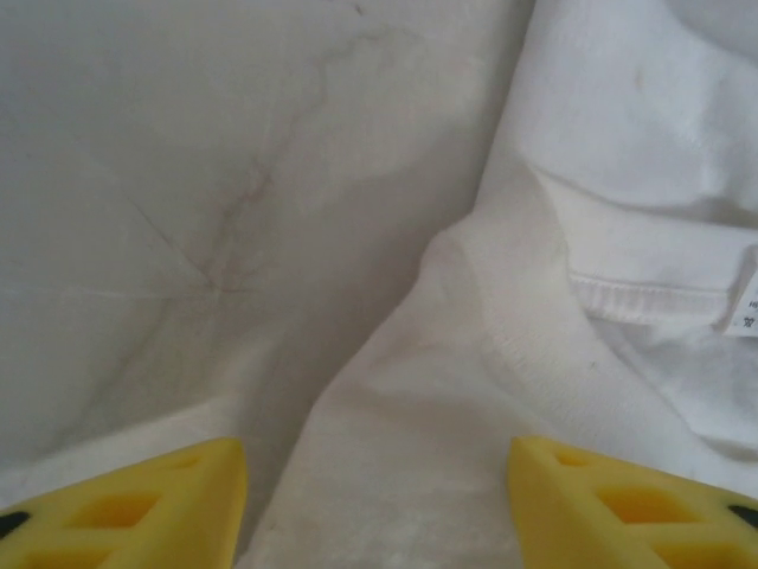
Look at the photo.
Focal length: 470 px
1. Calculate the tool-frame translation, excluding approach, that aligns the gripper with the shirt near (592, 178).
Right 2.3in / up 1.7in
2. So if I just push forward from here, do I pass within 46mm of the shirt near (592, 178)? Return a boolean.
False
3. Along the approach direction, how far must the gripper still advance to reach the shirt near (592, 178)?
Approximately 2.2in
